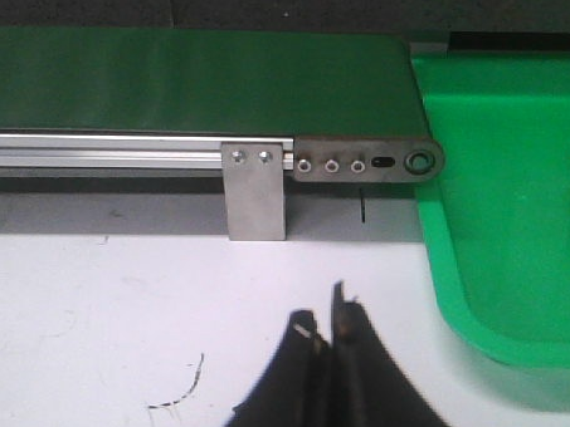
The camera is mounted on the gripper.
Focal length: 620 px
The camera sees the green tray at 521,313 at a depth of 12.5 inches.
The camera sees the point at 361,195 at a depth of 15.7 inches.
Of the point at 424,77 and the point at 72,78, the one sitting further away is the point at 424,77.
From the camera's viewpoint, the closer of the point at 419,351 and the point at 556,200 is the point at 419,351.
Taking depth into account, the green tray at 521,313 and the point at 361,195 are 4.9 inches apart.
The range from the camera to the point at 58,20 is 19.4 inches.
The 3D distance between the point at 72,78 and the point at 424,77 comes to 10.8 inches.
